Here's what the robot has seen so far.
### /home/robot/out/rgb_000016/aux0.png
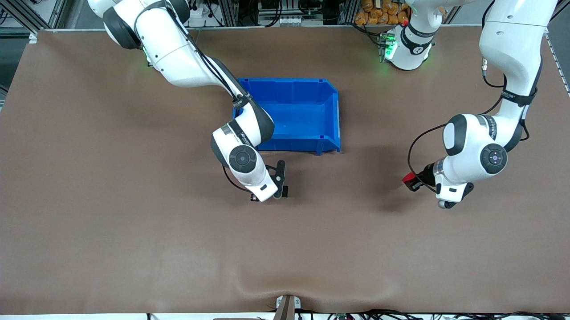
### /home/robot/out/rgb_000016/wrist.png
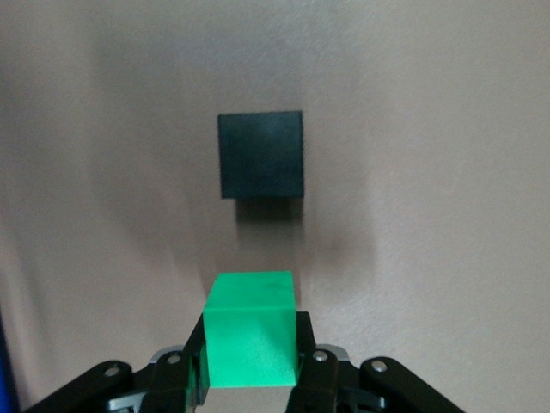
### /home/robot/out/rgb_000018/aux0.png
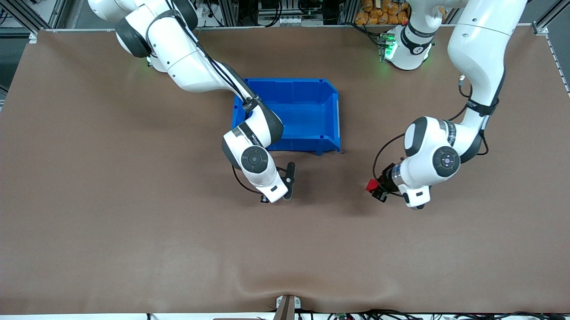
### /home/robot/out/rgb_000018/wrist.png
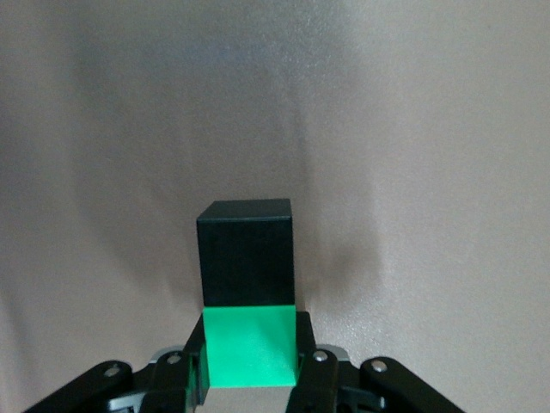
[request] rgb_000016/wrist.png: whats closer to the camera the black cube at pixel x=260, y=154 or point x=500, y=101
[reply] the black cube at pixel x=260, y=154
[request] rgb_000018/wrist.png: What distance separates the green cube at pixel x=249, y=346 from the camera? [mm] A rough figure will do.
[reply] 121 mm
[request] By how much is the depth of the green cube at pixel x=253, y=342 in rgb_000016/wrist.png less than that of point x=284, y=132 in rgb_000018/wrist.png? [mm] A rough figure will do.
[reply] 35 mm
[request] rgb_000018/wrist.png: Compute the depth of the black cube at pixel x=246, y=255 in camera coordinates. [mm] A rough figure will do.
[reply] 117 mm
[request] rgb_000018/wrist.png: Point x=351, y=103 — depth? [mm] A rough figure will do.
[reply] 154 mm
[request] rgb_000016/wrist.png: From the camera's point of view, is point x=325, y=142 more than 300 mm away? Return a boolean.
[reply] false
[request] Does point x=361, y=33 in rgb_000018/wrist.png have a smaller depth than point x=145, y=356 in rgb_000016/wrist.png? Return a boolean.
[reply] true
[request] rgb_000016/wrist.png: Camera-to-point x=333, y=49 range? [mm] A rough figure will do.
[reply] 163 mm
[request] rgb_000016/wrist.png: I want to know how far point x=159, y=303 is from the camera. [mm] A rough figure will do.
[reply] 185 mm
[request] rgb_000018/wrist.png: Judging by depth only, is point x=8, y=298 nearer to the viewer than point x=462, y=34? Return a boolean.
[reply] false
